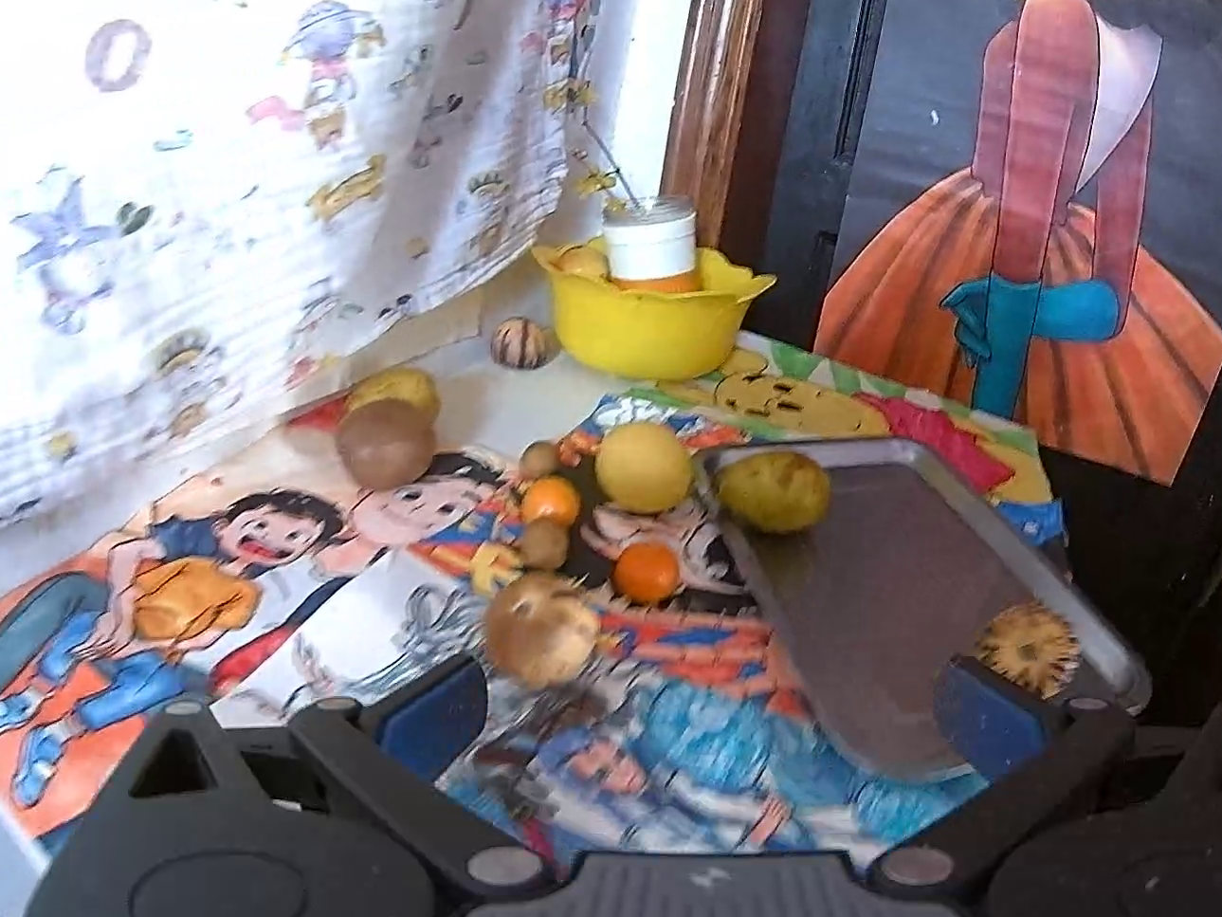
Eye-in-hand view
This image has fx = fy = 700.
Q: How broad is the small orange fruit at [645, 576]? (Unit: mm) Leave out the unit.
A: 34
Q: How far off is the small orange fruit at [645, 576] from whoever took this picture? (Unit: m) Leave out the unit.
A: 0.358
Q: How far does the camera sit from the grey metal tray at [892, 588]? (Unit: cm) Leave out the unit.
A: 41.0
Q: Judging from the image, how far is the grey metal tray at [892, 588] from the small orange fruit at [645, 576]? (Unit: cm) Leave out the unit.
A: 15.3
